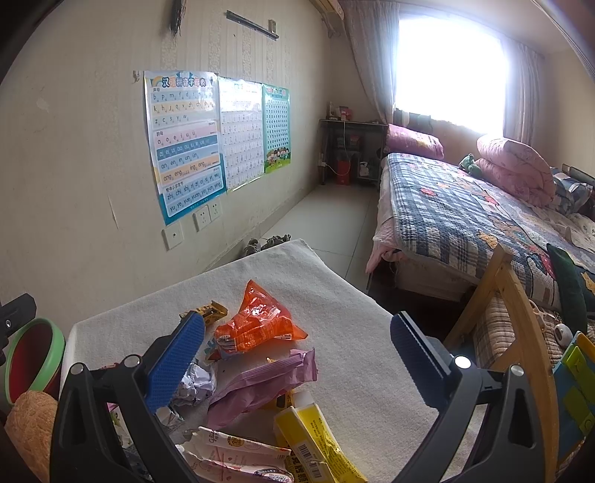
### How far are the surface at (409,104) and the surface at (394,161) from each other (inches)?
50.8in

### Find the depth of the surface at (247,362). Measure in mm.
276mm

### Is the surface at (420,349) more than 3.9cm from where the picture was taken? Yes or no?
yes

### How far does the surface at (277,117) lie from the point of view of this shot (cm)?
134.8cm

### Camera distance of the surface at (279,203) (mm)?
1667mm

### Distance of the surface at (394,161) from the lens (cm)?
150.4cm

